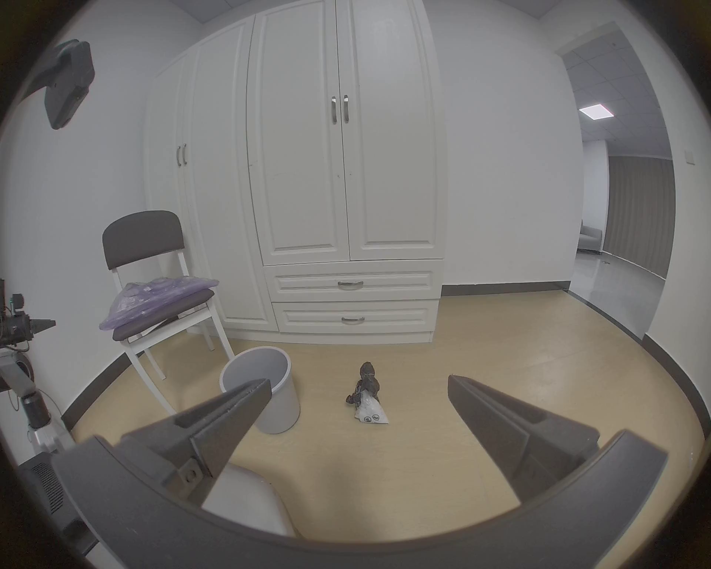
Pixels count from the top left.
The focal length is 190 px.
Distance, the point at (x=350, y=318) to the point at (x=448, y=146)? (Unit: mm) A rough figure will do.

The real-world distance between the point at (x=350, y=318) and the point at (x=448, y=146) is approximately 1243mm.

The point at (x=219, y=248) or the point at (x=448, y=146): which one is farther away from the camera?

Between the point at (x=448, y=146) and the point at (x=219, y=248), the one that lies farther from the camera is the point at (x=448, y=146).

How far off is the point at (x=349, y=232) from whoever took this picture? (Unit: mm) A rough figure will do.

The point at (x=349, y=232) is at a depth of 746mm.

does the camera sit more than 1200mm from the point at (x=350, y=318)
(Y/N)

N

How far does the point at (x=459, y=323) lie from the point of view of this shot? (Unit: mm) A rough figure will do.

From the viewpoint of this photo, the point at (x=459, y=323) is 1076mm away.

